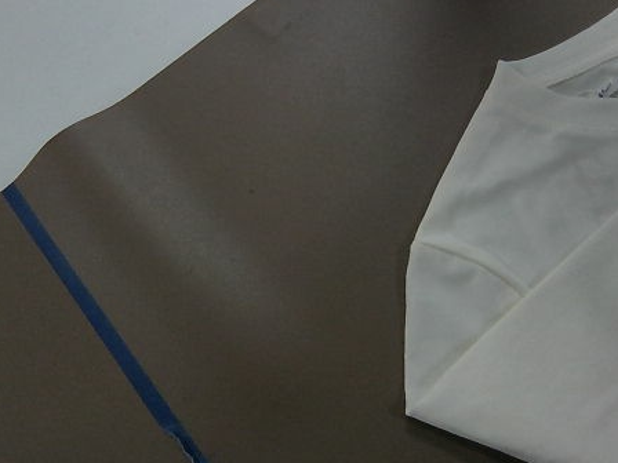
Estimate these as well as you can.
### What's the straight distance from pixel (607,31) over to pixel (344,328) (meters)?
0.250 meters

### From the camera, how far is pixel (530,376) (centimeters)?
33.7 centimeters

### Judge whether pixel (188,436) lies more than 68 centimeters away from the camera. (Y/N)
N

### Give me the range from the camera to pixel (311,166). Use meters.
0.400 meters

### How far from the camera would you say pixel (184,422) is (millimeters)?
351 millimeters

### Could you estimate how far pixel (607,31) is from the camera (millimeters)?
409 millimeters

